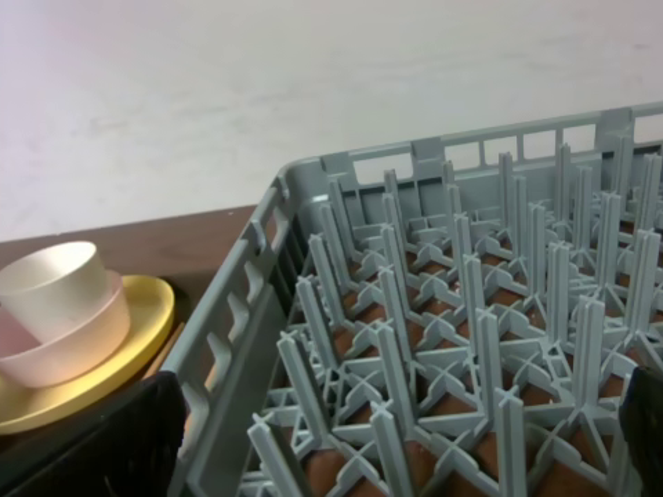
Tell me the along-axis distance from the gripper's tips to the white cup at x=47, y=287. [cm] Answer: roughly 21.8 centimeters
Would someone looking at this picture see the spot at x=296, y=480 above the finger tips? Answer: no
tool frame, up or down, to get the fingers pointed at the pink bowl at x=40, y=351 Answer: down
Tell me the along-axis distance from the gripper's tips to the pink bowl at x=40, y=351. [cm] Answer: roughly 20.0 centimeters
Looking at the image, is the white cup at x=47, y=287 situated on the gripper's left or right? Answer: left
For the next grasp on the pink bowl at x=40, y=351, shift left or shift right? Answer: left
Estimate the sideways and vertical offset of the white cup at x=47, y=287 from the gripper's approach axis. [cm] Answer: left: 26.4 centimeters, then down: 9.6 centimeters
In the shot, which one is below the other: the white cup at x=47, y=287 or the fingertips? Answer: the fingertips
